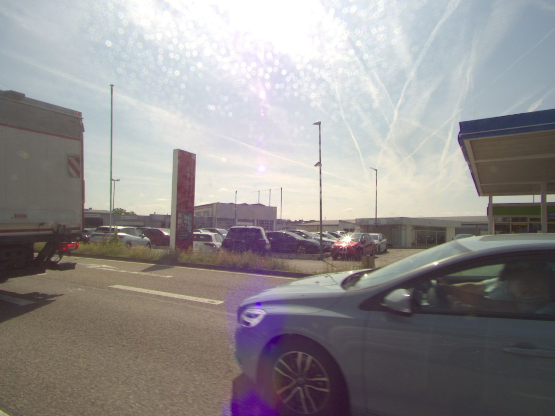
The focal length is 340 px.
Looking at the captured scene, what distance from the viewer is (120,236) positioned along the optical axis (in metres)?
16.6

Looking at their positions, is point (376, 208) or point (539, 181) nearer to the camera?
point (539, 181)

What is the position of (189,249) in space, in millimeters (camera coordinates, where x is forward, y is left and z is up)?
(11681, 3073, -1380)

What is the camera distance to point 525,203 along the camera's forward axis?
29.2 m

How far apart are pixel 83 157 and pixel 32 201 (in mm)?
1346

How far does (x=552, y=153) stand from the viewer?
15.9 meters

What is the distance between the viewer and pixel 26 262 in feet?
20.5

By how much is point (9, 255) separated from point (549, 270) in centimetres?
840

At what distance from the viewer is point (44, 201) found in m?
6.26

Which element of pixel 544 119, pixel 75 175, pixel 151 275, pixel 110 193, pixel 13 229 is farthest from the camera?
pixel 110 193

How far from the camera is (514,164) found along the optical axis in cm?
1829

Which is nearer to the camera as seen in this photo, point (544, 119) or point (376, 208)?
point (544, 119)

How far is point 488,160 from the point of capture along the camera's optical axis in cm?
1714

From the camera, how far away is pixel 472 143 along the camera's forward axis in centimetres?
1442

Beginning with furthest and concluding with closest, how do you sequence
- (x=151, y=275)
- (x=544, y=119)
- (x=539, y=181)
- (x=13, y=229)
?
(x=539, y=181) > (x=544, y=119) > (x=151, y=275) > (x=13, y=229)

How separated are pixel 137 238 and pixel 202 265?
9.32 meters

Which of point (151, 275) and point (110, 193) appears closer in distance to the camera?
point (151, 275)

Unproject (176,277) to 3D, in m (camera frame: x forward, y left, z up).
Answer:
(8.82, 2.70, -1.77)

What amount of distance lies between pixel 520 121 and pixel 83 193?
14.2 meters

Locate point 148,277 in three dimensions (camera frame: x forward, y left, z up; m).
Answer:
(8.68, 3.38, -1.75)

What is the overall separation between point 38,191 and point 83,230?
3.86 feet

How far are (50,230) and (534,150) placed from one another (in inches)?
715

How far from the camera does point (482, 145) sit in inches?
579
